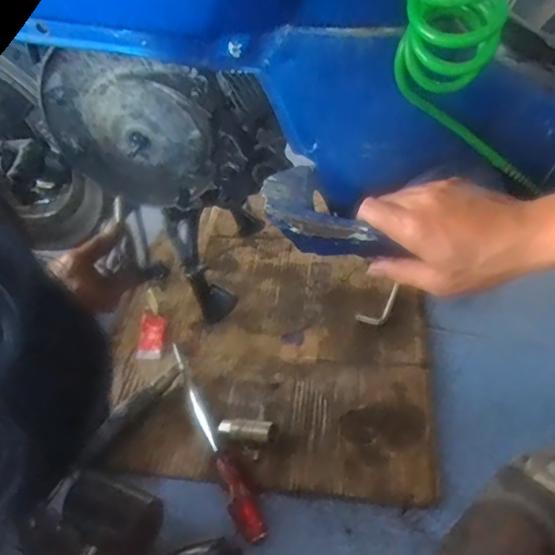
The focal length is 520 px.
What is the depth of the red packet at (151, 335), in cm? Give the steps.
Edges: (155, 314), (148, 359)
Physical span across the line of sight ≈ 6.5 cm
Span in pixels = √((155 - 148)² + (359 - 314)²) = 46 px
Depth = focal length · physical span / span in pixels = 520 · 6.5 / 46 = 73.5 cm
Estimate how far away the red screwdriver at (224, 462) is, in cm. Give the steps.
Edges: (173, 348), (265, 536)
Physical span across the line of sight ≈ 24.4 cm
Span in pixels = √((265 - 173)² + (536 - 348)²) = 209 px
Depth = focal length · physical span / span in pixels = 520 · 24.4 / 209 = 60.7 cm
